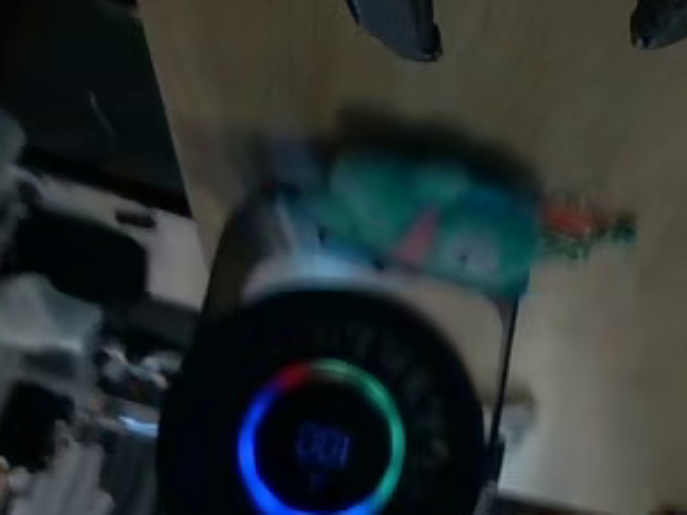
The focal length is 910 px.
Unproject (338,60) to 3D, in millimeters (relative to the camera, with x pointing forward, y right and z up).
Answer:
(355, -2, 78)

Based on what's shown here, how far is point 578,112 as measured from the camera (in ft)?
1.144

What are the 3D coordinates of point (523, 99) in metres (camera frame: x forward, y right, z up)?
(0.349, 0.071, 0.063)

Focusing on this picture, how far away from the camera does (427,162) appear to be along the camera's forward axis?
0.385 metres

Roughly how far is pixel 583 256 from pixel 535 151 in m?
0.100

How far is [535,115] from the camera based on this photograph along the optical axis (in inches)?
14.09

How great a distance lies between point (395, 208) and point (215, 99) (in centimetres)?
9.9

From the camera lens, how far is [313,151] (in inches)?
16.87

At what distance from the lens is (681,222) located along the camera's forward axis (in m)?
0.409

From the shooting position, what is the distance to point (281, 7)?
0.333 metres

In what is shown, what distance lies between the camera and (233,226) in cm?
44.6

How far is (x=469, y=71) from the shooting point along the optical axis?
0.339 meters

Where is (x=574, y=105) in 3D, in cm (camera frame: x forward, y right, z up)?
(34.4, 9.0, 5.9)

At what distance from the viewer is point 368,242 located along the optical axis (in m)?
0.395
